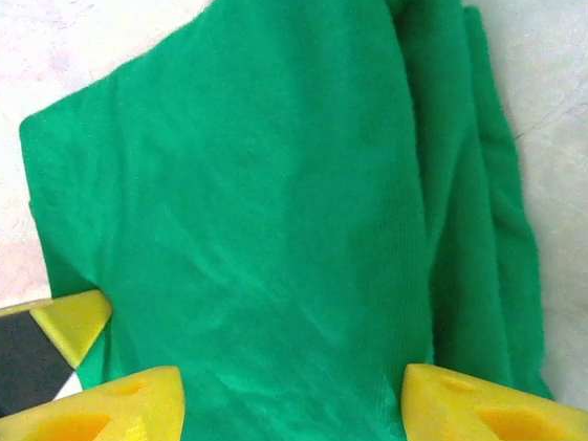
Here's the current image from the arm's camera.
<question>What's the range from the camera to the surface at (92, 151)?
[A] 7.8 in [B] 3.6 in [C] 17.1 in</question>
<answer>A</answer>
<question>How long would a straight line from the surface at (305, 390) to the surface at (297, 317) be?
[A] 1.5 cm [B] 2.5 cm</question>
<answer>B</answer>
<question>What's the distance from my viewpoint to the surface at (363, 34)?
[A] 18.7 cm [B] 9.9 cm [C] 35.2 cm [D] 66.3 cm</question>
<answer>B</answer>
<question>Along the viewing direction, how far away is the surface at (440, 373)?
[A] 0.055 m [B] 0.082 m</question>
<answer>B</answer>
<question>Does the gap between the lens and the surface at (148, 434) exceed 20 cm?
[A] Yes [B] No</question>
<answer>B</answer>
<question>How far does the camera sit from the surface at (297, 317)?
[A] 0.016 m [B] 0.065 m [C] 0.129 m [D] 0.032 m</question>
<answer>C</answer>
